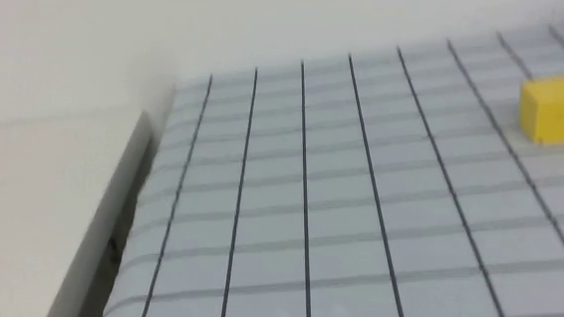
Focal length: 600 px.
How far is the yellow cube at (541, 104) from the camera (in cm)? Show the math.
True size ≈ 5.1 cm
Edge pixels: (541, 78), (541, 144)
Size in the image = 144 − 78 = 66 px
Depth = focal length × true size / size in the image = 600 × 5.1 / 66 = 46.4 cm
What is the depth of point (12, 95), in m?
0.694
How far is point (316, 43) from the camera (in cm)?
64.9
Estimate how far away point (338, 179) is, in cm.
47.2
